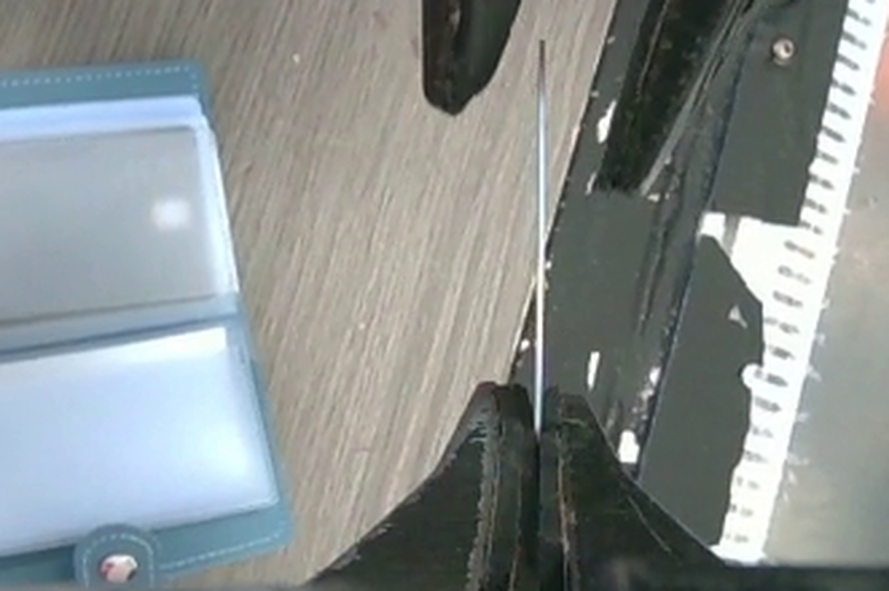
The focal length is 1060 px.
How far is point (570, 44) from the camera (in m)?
0.40
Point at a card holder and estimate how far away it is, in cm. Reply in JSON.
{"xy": [79, 428], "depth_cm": 30.0}
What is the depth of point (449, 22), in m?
0.13
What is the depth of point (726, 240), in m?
0.43
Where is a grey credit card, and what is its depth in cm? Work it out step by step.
Pixel: (49, 226)
Opposite edges: (40, 139), (63, 315)
Apparent size = sqrt((63 - 40)^2 + (315 - 139)^2) = 177 px
Physical size: about 5.2 cm
Depth = focal length * physical size / apparent size = 1060 * 5.2 / 177 = 31.1 cm
